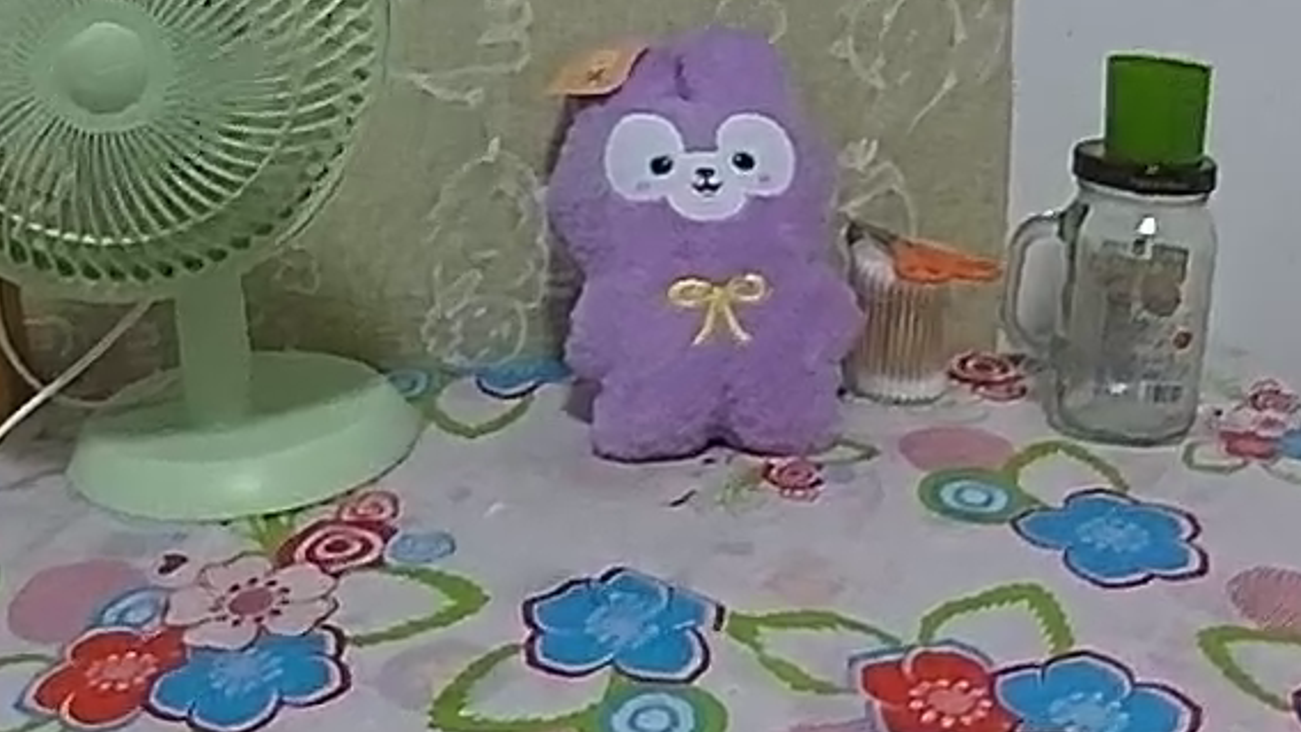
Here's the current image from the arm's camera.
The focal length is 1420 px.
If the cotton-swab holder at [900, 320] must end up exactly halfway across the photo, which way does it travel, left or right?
left
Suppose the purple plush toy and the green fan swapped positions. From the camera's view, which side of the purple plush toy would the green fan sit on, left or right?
right
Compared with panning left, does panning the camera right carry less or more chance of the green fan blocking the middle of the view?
less
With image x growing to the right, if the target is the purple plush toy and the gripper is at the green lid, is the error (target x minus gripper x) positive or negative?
negative
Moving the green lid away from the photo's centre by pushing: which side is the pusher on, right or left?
left
